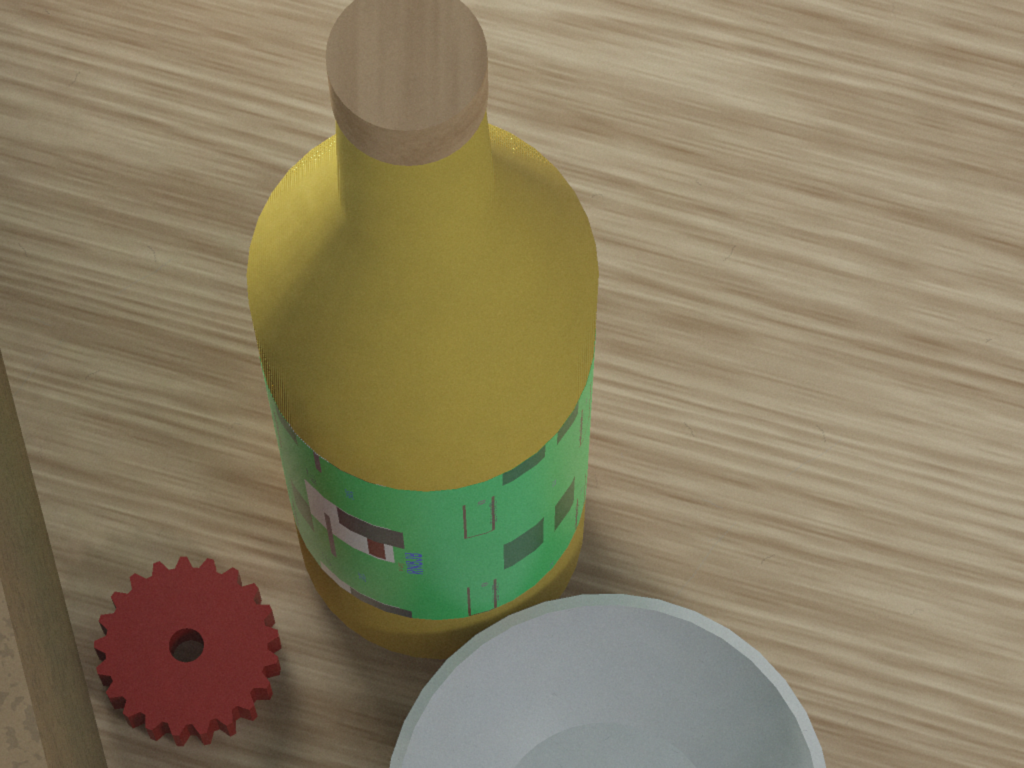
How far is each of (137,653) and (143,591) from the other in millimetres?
17

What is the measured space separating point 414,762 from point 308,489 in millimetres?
97

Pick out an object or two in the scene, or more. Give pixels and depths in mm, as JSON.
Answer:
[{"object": "gear", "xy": [176, 621], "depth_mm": 921}]

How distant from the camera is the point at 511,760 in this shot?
0.916 m

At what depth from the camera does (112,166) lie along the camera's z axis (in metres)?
0.975

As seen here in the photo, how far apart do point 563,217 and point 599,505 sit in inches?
7.98

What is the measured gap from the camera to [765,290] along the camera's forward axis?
963 millimetres

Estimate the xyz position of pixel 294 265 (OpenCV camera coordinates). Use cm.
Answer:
(-4.5, -2.5, 74.0)

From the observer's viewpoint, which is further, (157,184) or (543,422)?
(157,184)

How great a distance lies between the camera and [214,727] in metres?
0.920

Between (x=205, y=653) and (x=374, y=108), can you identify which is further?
(x=205, y=653)

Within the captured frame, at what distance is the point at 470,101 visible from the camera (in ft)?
2.148

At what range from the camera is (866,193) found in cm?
97.2

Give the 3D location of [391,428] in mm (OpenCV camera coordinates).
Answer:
(-25, 9, 752)

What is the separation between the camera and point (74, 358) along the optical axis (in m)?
0.957

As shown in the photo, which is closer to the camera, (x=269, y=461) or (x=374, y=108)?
(x=374, y=108)

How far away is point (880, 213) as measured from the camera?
0.970 m

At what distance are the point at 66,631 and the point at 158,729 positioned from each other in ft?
0.121
